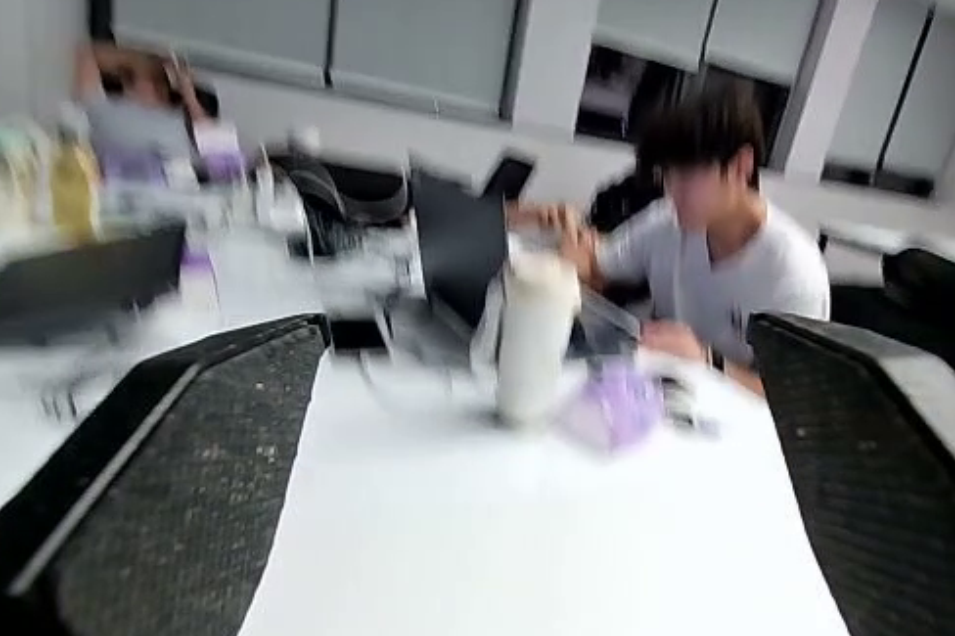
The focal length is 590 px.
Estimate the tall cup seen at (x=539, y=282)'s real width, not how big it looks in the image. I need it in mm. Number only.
75
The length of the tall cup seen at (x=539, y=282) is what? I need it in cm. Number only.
19.4
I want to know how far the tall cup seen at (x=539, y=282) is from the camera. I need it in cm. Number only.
61.8
